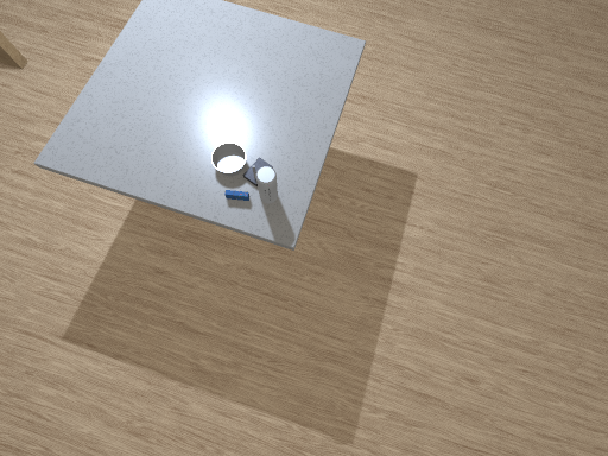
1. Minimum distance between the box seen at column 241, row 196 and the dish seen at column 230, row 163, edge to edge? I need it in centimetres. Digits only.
5.0
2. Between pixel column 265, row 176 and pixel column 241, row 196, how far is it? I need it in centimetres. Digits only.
12.9
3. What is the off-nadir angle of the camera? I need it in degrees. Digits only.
19
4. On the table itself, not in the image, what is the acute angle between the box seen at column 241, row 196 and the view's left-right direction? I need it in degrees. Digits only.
5
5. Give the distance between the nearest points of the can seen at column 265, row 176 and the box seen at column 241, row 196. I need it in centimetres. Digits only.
2.9
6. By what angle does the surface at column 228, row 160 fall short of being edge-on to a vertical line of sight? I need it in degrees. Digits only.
90
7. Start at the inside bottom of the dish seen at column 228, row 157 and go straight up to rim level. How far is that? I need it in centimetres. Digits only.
3.3
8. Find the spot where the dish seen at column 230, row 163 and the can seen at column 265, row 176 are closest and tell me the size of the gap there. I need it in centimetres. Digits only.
8.0
